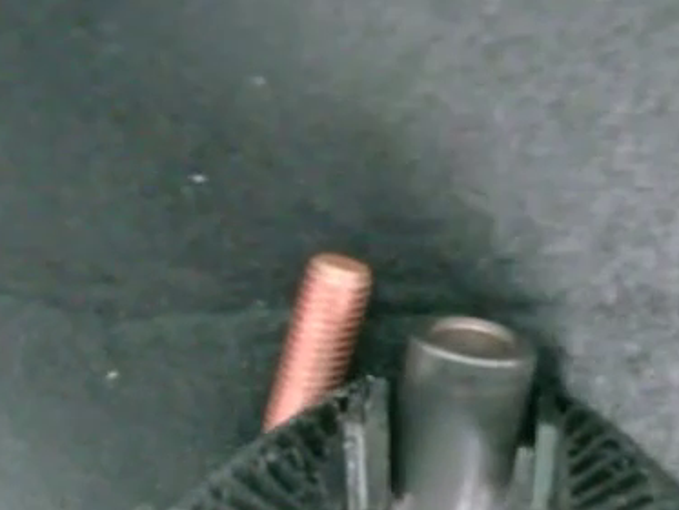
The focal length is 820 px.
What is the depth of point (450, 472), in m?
0.12
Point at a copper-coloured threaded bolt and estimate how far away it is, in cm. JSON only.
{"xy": [337, 283], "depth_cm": 13.4}
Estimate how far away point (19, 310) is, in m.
0.15
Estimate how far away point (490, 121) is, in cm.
12.7
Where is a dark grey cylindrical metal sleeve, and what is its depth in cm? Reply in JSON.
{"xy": [463, 392], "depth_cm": 12.0}
